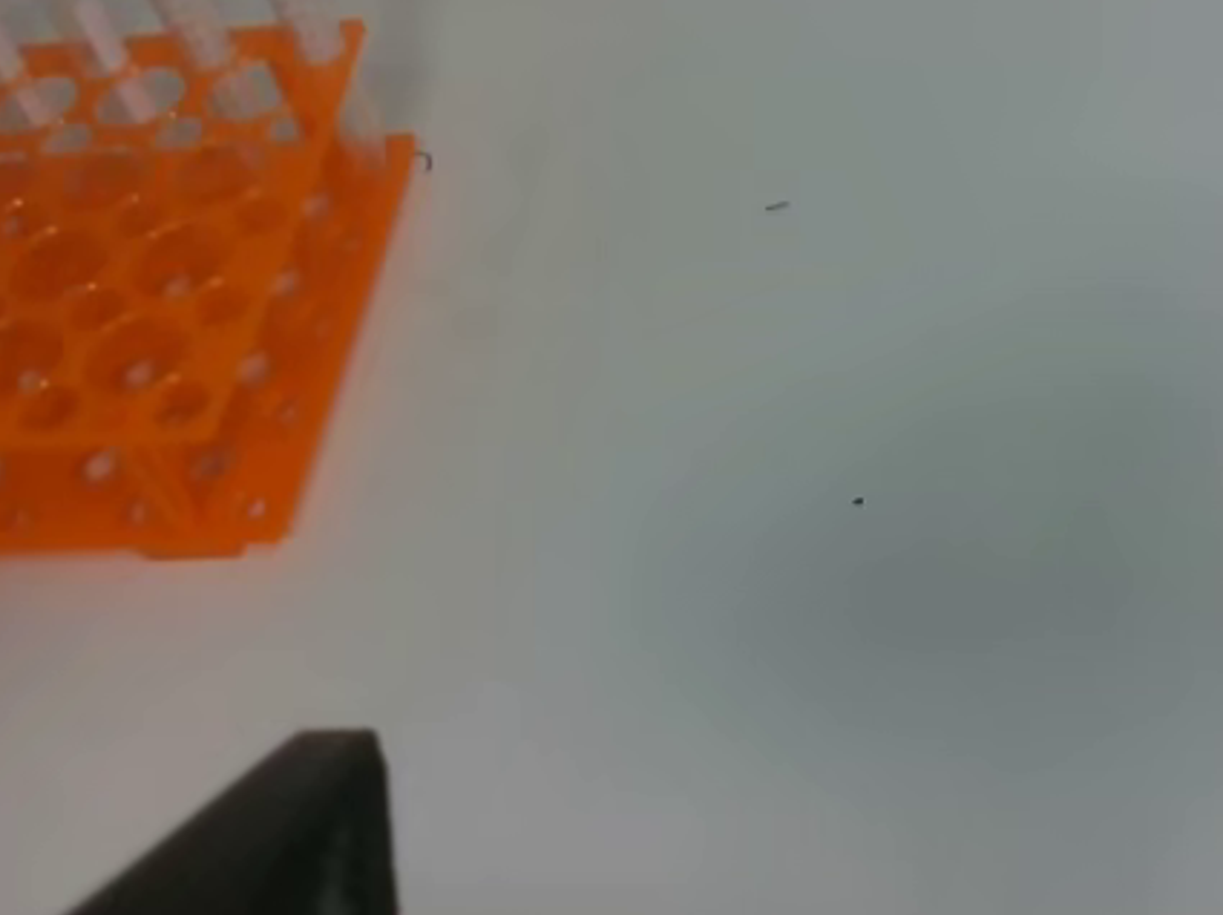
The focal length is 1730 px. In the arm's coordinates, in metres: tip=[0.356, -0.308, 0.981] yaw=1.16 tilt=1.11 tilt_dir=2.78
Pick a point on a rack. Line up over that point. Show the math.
Rack: pixel (102, 340)
Where the gripper would land: below the image
Error right in the image ≈ -0.224 m
Error up in the image ≈ 0.267 m
Image right, in the arm's axes = (cos(yaw), sin(yaw)) = (cos(1.16), sin(1.16)) = (0.399, 0.917)
Image up, in the arm's axes = (-sin(yaw), cos(yaw)) = (-0.917, 0.399)
Move = error right * image right + error up * image up = -0.224 * (0.399, 0.917) + 0.267 * (-0.917, 0.399) = (-0.334, -0.099) m
Goal = tip + move = (0.356, -0.308) + (-0.334, -0.099) = (0.022, -0.407) m
Length of the move = sqrt((-0.334)^2 + (-0.099)^2) = 0.348 m
Lined up before moving (within 0.02 m)? 0.348 >= 0.02, so no
